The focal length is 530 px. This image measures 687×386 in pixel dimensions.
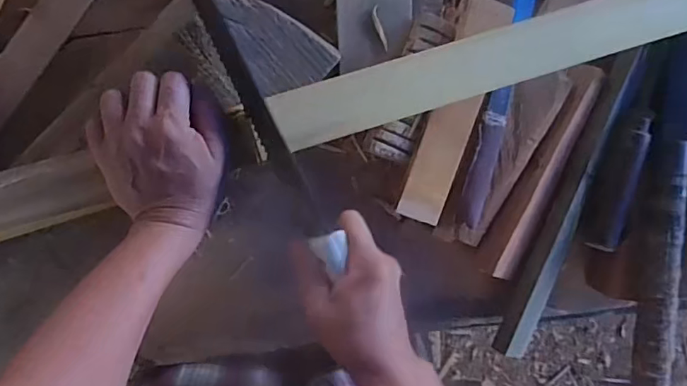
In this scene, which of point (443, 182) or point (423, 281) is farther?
point (423, 281)

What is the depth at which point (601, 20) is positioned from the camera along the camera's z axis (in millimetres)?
426

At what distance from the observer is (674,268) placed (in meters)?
0.491

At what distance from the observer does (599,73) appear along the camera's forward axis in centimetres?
48.8

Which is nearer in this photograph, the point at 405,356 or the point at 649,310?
the point at 405,356

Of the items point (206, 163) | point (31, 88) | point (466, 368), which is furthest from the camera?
point (466, 368)

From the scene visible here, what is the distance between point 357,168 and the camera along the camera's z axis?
1.713 ft

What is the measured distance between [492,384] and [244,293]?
1008 mm

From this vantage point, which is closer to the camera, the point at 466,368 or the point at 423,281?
the point at 423,281

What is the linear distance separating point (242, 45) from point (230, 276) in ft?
0.780

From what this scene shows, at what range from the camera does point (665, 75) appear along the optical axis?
1.571ft

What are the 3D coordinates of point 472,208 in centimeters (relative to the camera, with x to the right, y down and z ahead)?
(11.8, 1.3, 49.2)

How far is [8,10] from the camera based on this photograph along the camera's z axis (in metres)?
0.446

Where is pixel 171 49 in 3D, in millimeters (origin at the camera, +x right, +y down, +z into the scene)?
(-135, -113, 400)

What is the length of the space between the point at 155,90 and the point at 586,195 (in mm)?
397

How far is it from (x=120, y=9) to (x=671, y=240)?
1.791ft

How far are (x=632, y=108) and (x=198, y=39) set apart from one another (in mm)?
391

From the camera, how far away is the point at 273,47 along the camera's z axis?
1.327 ft

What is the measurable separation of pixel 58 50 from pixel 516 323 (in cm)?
49.4

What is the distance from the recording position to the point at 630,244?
0.516 meters

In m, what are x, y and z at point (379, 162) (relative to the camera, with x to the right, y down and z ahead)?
(0.035, -0.032, 0.520)

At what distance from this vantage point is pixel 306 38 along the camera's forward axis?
40.8 cm

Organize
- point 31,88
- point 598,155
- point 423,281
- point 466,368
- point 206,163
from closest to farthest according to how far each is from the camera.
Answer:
point 206,163
point 31,88
point 598,155
point 423,281
point 466,368
